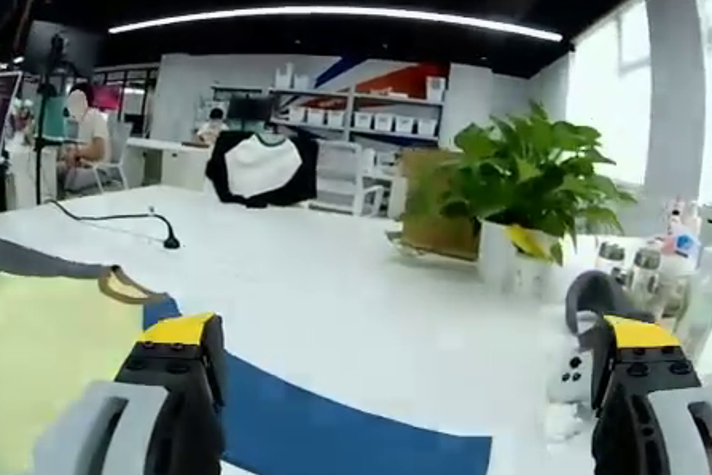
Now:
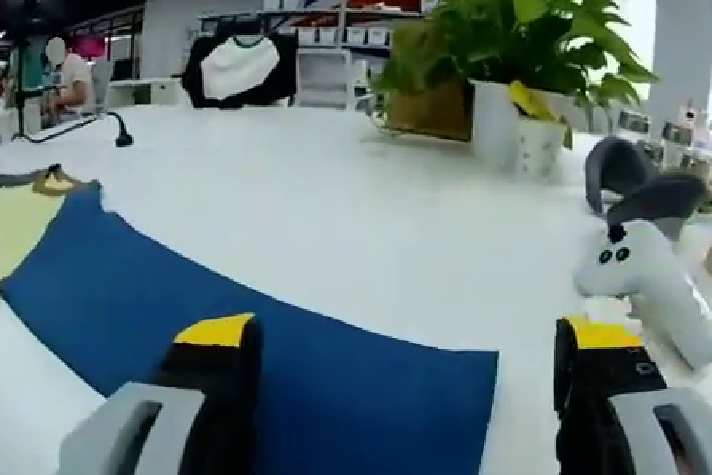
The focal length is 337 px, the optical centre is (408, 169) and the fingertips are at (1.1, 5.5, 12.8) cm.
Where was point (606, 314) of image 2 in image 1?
[562, 415]
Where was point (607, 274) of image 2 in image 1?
[566, 389]
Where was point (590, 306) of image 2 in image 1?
[552, 410]
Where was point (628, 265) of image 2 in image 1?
[578, 384]
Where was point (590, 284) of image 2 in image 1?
[555, 393]
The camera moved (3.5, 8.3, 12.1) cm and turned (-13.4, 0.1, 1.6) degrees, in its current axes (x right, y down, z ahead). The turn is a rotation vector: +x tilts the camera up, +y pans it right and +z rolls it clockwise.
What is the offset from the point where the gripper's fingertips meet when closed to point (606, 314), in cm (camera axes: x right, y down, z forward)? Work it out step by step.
Same point in image 1: (562, 415)
Lens distortion: too large to triangulate
Depth ≈ 15.5 cm
Right of the camera ≈ 11.2 cm
Down from the camera ≈ 8.3 cm
Offset = (right, down, depth) - fingertips = (11.2, 8.3, 15.5) - (1.1, 5.5, 12.8) = (10.1, 2.8, 2.7) cm
Would closing now pinch that exact spot? no
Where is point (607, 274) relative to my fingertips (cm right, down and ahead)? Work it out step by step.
Same point in image 1: (566, 389)
Lens distortion: too large to triangulate
Depth ≈ 18.3 cm
Right of the camera ≈ 12.9 cm
Down from the camera ≈ 6.8 cm
Offset = (right, down, depth) - fingertips = (12.9, 6.8, 18.3) - (1.1, 5.5, 12.8) = (11.8, 1.3, 5.5) cm
Would closing now pinch that exact spot? no
